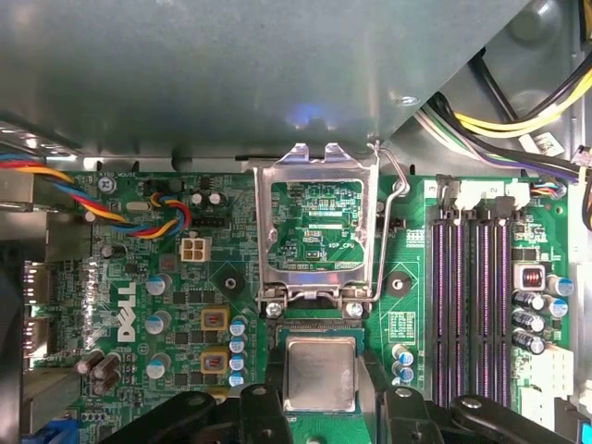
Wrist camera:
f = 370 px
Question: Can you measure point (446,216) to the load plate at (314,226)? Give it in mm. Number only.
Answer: 57

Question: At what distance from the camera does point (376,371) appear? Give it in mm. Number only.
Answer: 138

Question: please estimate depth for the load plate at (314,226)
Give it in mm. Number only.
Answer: 165

